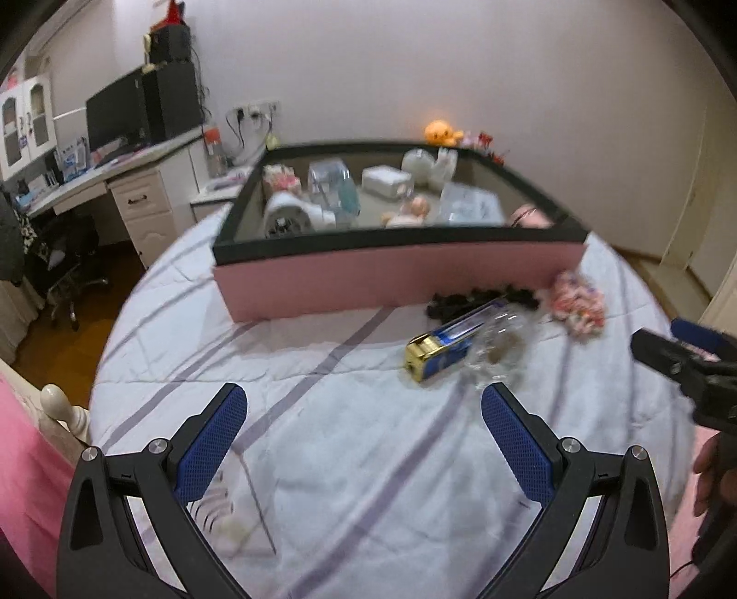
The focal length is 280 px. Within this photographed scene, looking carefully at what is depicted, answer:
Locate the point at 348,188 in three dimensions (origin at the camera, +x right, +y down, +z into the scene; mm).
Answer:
(-12, -103, 240)

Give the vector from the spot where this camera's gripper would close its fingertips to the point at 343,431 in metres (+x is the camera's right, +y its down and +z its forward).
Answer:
(-0.009, 0.026, -0.005)

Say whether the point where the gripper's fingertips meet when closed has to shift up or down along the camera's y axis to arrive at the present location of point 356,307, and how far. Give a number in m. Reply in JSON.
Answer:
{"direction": "up", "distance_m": 0.032}

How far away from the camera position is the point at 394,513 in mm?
96

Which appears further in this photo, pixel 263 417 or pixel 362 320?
pixel 362 320

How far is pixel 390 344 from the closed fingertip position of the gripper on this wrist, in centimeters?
4.0

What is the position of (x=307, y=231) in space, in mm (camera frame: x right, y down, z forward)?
(-40, -53, 201)

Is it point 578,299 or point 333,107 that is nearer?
point 578,299

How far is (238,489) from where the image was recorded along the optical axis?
9.9cm

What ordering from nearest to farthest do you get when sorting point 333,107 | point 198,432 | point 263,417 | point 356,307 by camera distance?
point 198,432 → point 263,417 → point 356,307 → point 333,107

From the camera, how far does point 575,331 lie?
0.164 meters

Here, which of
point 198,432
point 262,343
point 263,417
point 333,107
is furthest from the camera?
point 333,107

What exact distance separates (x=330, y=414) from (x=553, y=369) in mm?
139

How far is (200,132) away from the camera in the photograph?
1001mm

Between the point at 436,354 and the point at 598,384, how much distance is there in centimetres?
12.4

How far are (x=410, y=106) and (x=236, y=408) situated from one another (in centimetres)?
143.5

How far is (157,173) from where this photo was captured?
2.527ft

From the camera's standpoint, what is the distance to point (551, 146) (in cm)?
116.8

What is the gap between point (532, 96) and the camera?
3.231 feet

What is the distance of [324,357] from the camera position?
157 millimetres

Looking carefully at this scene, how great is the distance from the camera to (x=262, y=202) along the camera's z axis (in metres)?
0.271

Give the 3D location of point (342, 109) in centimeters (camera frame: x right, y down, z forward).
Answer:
(-9.0, -91.7, 111.9)

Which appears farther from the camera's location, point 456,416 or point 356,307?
point 356,307

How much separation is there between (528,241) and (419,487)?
16.6cm

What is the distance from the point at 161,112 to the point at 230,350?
1257mm

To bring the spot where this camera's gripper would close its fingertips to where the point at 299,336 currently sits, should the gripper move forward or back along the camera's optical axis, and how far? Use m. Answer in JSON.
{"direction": "forward", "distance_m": 0.038}

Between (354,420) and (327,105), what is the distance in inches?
54.92
